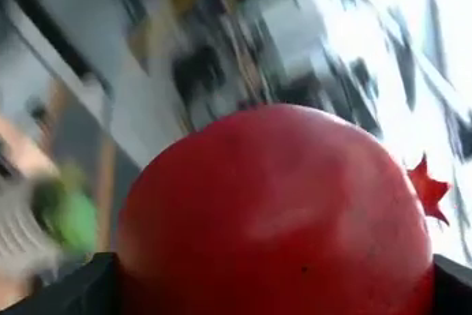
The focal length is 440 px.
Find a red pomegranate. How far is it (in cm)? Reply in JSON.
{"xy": [273, 240], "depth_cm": 8.2}
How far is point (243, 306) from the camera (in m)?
0.082
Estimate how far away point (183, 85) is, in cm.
531.0
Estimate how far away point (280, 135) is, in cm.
9.0
